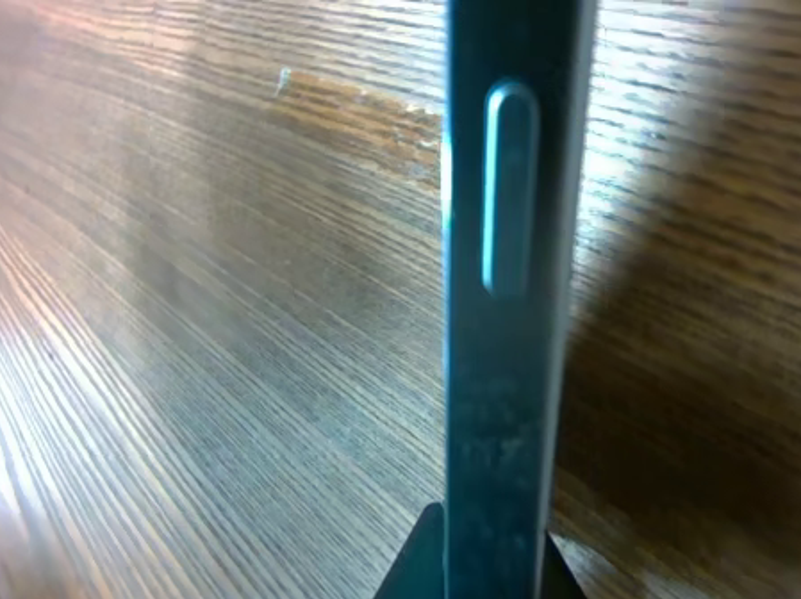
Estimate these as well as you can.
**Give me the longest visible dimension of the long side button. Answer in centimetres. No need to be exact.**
2 cm

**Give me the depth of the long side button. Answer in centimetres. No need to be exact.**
5 cm

